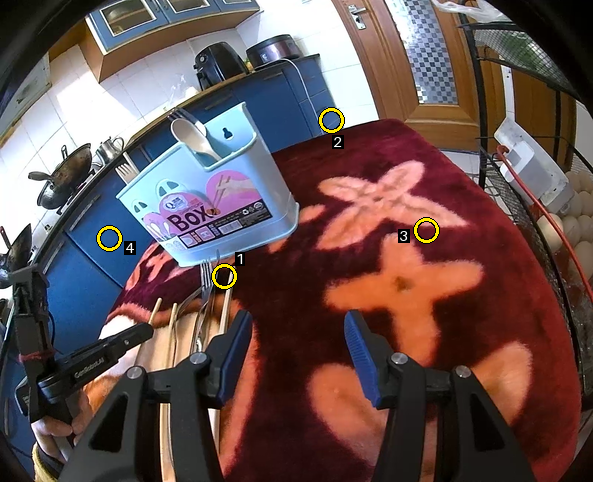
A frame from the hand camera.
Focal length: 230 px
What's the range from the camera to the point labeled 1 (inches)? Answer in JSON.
{"value_in": 9.0}

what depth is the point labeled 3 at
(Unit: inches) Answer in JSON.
{"value_in": 6.5}

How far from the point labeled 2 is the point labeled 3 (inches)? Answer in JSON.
{"value_in": 57.7}

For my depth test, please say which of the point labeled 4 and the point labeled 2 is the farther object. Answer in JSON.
{"value": "point labeled 2"}

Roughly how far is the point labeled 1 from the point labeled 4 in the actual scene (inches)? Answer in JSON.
{"value_in": 24.9}

